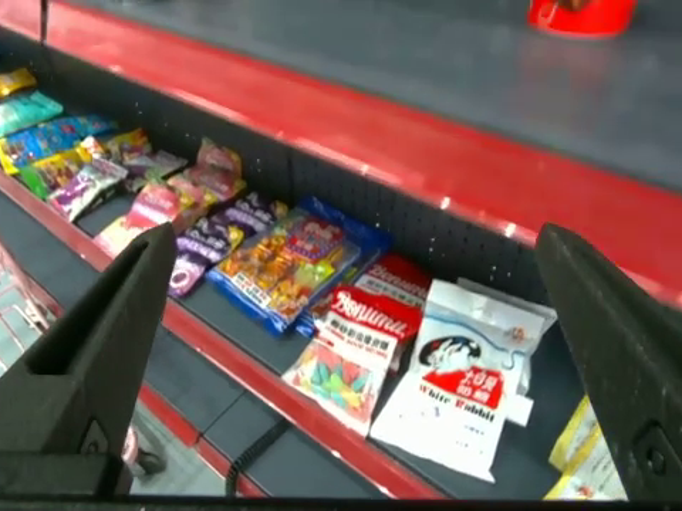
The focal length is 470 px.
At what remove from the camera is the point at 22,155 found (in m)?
0.922

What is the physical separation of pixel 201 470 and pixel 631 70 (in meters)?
1.035

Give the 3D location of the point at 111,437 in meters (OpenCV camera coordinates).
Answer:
(-0.043, 0.034, 0.085)

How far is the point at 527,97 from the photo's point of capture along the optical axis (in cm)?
25.0

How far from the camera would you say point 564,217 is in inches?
8.27

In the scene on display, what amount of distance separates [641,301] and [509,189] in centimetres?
13.3

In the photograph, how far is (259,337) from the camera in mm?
636

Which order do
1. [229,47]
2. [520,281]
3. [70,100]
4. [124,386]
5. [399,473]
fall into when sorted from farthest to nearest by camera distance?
1. [70,100]
2. [520,281]
3. [399,473]
4. [229,47]
5. [124,386]

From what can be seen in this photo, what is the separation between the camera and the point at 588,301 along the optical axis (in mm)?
103

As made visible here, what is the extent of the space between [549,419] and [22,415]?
0.606 m

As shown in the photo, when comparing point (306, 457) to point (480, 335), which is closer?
point (480, 335)

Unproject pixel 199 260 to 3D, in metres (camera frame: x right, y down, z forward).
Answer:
(-0.223, 0.009, 0.725)

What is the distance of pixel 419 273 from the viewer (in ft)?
2.371

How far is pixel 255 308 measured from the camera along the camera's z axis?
642 mm

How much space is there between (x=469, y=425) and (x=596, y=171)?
402 millimetres

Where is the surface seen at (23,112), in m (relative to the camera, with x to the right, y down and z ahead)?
(-0.744, -0.335, 1.054)

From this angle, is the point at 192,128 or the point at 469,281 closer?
the point at 469,281

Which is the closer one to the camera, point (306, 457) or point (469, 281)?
point (469, 281)

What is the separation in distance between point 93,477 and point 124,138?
1080 mm

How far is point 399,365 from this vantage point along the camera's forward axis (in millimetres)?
594

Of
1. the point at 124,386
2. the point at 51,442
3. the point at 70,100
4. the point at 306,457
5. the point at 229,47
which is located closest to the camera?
the point at 51,442

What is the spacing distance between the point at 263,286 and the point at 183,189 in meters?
0.291

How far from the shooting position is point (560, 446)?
0.538 meters
